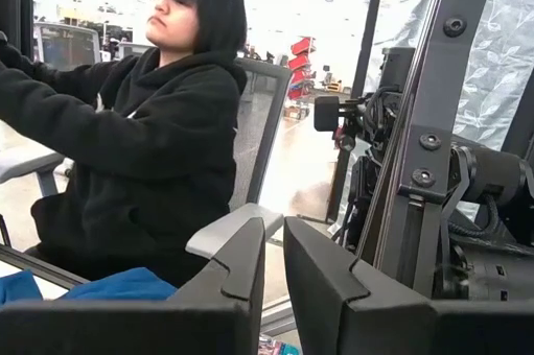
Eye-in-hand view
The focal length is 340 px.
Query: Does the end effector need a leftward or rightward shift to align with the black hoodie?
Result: left
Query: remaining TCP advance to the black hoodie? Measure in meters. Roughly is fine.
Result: 0.34 m
